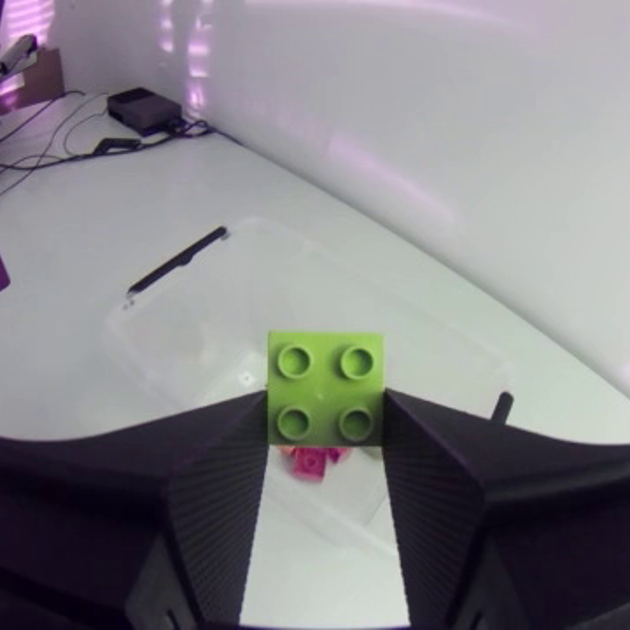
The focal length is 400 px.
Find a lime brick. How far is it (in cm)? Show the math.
Pixel: (324, 378)
Edges: (266, 388), (384, 388)
Size in pixels = 384 - 266 = 118 px
Actual size ≈ 3.0 cm
Depth = focal length * actual size / size in pixels = 400 * 3.0 / 118 = 10.2 cm
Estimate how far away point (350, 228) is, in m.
0.675
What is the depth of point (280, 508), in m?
0.352
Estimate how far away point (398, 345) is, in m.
0.351
